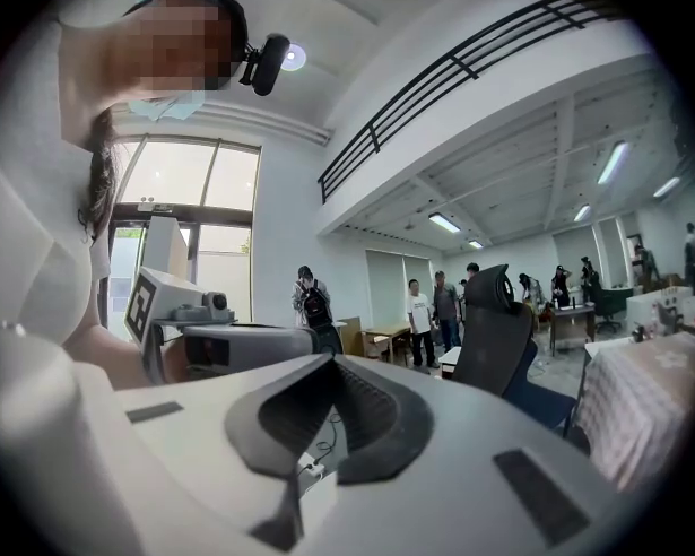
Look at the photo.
Between the surface at x=341, y=193 and the surface at x=419, y=182, how far is it in feet? Round it.
4 feet.
Compute the depth of the surface at x=443, y=164 in camera coordinates. (in feet) Round it.
6 feet.
How far away from the viewer does the surface at x=341, y=193 sit in feet? Round it.
8 feet.
Of the surface at x=389, y=213 and the surface at x=434, y=267, is the latter farther from the camera?
Yes.
